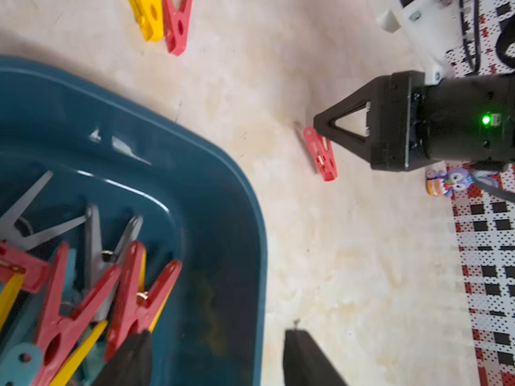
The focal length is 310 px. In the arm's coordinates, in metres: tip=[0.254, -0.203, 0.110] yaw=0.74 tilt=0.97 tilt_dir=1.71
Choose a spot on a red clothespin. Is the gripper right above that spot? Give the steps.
Red clothespin: pixel (135, 316)
Where the gripper would land: (116, 317)
Gap right in the picture ≈ 0.008 m
Gap up in the picture ≈ 0.000 m
Picture right, in the arm's axes = (cos(yaw), sin(yaw)) = (cos(0.74), sin(0.74)) = (0.738, 0.674)
Picture up, in the arm's axes = (-sin(yaw), cos(yaw)) = (-0.674, 0.738)
Move = gap right × picture right + gap up × picture up = 0.008 × (0.738, 0.674) + 0.000 × (-0.674, 0.738) = (0.006, 0.005) m
New position = tip + move = (0.254, -0.203) + (0.006, 0.005) = (0.260, -0.198) m
Length of the move = √(0.006² + 0.005²) = 0.008 m
Lined up (within 0.02 m)? 0.008 < 0.02, so yes
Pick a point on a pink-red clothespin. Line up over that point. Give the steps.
Pink-red clothespin: pixel (317, 144)
Where the gripper would land: (116, 317)
Gap right in the picture ≈ 0.197 m
Gap up in the picture ≈ 0.131 m
Picture right, in the arm's axes = (cos(yaw), sin(yaw)) = (cos(0.74), sin(0.74)) = (0.738, 0.674)
Picture up, in the arm's axes = (-sin(yaw), cos(yaw)) = (-0.674, 0.738)
Move = gap right × picture right + gap up × picture up = 0.197 × (0.738, 0.674) + 0.131 × (-0.674, 0.738) = (0.057, 0.229) m
New position = tip + move = (0.254, -0.203) + (0.057, 0.229) = (0.311, 0.026) m
Length of the move = √(0.057² + 0.229²) = 0.236 m
Lined up before the move (within 0.02 m)? 0.236 ≥ 0.02, so no
